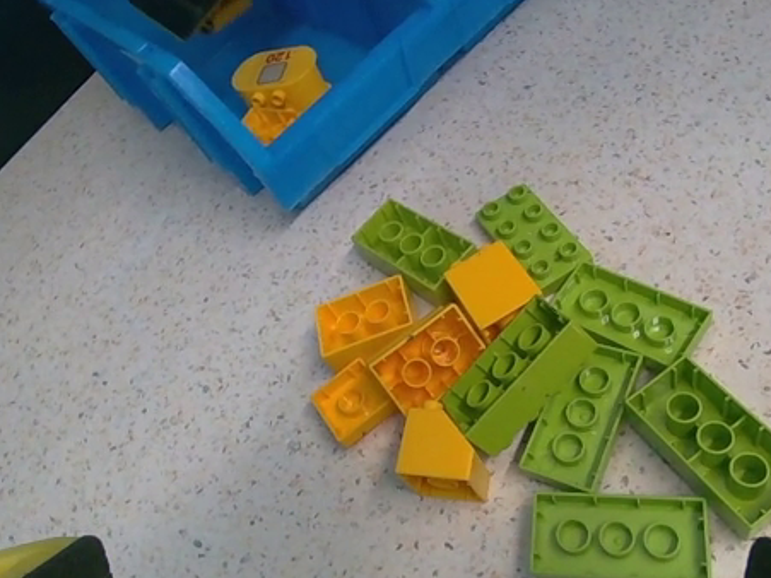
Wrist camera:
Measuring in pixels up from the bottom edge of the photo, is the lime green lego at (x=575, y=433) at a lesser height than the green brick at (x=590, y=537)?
no
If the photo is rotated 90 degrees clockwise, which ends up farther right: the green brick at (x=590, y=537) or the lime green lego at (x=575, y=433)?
the lime green lego
